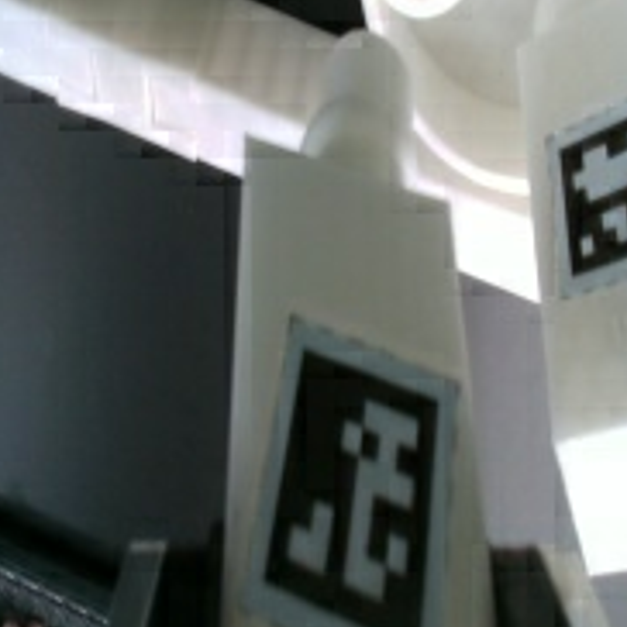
nearest pick (the spot at pixel (239, 136), the spot at pixel (577, 256)) = spot at pixel (577, 256)
d(the spot at pixel (239, 136), the spot at pixel (577, 256)) (centimetres) = 10.6
viewer distance to the spot at pixel (56, 549) (centimetres) = 47.2
Distance (the spot at pixel (53, 525), the spot at pixel (549, 532)) (centimetres) = 37.7
lens-to-spot at pixel (549, 532) distance (centimetres) = 31.4
distance between the spot at pixel (253, 56) and the spot at pixel (1, 435) (centimetres) = 31.0
the spot at pixel (1, 435) observed depth (centimetres) = 39.5
